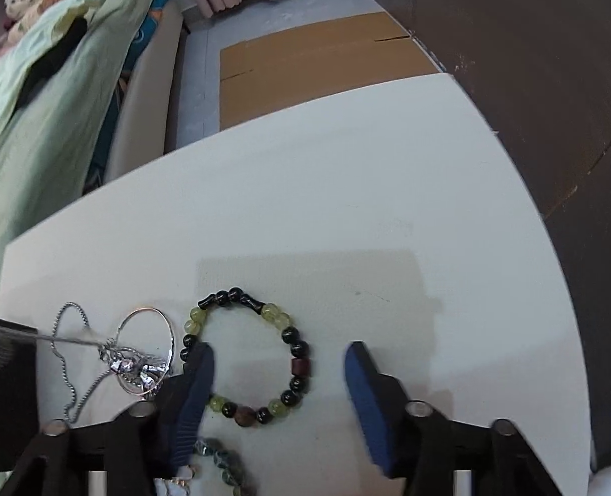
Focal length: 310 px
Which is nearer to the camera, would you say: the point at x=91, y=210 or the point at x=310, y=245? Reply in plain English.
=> From the camera's viewpoint, the closer of the point at x=91, y=210 and the point at x=310, y=245 is the point at x=310, y=245.
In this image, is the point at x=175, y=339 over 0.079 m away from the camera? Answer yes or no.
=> Yes
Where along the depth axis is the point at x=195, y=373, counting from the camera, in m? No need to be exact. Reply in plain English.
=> Seen from the camera, the point at x=195, y=373 lies at a depth of 0.09 m.
